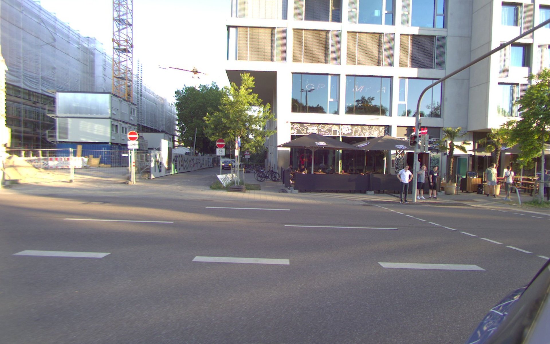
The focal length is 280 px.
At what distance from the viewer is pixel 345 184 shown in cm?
1634

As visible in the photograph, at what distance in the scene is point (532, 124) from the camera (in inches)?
549

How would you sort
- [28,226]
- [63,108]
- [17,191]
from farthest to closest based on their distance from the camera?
[63,108] → [17,191] → [28,226]

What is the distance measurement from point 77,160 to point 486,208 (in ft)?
104

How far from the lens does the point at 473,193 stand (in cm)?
1664

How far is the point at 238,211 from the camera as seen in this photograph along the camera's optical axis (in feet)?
31.4

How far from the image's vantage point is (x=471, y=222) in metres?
8.56

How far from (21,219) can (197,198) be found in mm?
6647

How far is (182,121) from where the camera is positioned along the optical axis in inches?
2984

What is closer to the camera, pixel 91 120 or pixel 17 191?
pixel 17 191

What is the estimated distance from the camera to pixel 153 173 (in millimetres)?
21753

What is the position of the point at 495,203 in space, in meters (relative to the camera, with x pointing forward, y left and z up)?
(13.81, -10.87, -1.63)

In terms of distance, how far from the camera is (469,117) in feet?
73.6

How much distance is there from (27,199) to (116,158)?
85.2ft

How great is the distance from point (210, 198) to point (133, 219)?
5.73 m

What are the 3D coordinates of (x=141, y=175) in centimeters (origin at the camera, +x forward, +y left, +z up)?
(2123, 967, -51)

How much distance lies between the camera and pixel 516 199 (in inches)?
581

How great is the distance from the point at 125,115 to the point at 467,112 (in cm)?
3770

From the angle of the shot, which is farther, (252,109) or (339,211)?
(252,109)

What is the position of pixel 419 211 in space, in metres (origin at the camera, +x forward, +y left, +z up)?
(10.67, -5.56, -1.54)

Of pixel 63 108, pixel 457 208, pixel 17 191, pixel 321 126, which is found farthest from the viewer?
pixel 63 108

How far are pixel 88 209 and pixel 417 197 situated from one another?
1463 cm
